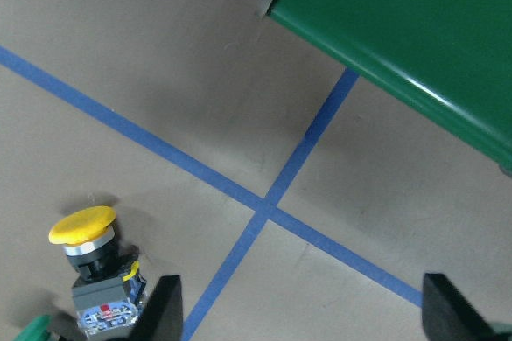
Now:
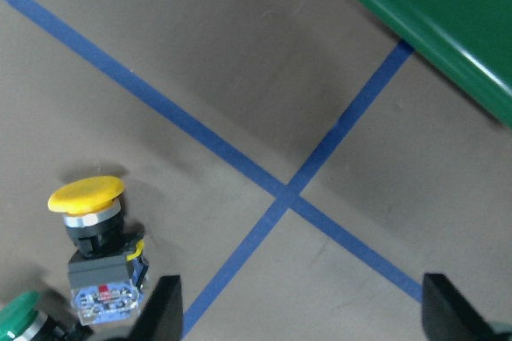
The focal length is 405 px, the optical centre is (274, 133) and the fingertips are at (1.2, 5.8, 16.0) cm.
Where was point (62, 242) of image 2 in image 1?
[65, 269]
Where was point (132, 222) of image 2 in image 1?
[127, 245]
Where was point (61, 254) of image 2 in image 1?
[65, 280]
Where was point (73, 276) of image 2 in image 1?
[77, 299]
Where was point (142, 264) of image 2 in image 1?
[139, 282]
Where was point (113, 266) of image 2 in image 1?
[111, 287]
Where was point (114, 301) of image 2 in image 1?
[115, 318]
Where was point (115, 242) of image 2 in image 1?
[111, 265]
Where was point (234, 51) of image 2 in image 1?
[202, 82]
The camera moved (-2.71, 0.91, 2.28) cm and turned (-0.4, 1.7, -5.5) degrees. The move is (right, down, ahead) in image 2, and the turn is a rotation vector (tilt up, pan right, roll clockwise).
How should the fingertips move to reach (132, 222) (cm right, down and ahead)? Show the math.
Match in image 1: (127, 245)
Lens distortion: small
Without the rotation = (127, 245) rotated by (0.4, -1.7, 5.5) degrees = (103, 228)
Disparity in x = 103 − 132 = -29 px
Pixels from centre = 103 − 274 = -171 px
Depth = (focal length × move right − pixels from centre × move ahead) / disparity = (405 × (-2.71) − (-171) × 2.28) / (-29) = (-1097.55 − (-389.88)) / (-29) = -707.67 / (-29) = 24.4 cm
Right of the camera = (x − centre x) × depth / focal length = (132 − 274) × 24.4 / 405 = -8.6 cm
Down from the camera = (y − centre y) × depth / focal length = (222 − 133) × 24.4 / 405 = 5.4 cm
Offset = (right, down, depth) − fingertips = (-8.6, 5.4, 24.4) − (1.2, 5.8, 16.0) = (-9.8, -0.4, 8.4) cm
Between the fingers? no
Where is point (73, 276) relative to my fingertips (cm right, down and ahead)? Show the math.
Match in image 1: (77, 299)
Lens distortion: small
Without the rotation = (77, 299) rotated by (0.4, -1.7, 5.5) degrees = (47, 278)
Disparity in x = 47 − 73 = -26 px
Pixels from centre = 47 − 274 = -227 px
Depth = (focal length × move right − pixels from centre × move ahead) / disparity = (405 × (-2.71) − (-227) × 2.28) / (-26) = (-1097.55 − (-517.56)) / (-26) = -579.99 / (-26) = 22.3 cm
Right of the camera = (x − centre x) × depth / focal length = (73 − 274) × 22.3 / 405 = -11.1 cm
Down from the camera = (y − centre y) × depth / focal length = (276 − 133) × 22.3 / 405 = 7.9 cm
Offset = (right, down, depth) − fingertips = (-11.1, 7.9, 22.3) − (1.2, 5.8, 16.0) = (-12.3, 2.1, 6.3) cm
Between the fingers? no
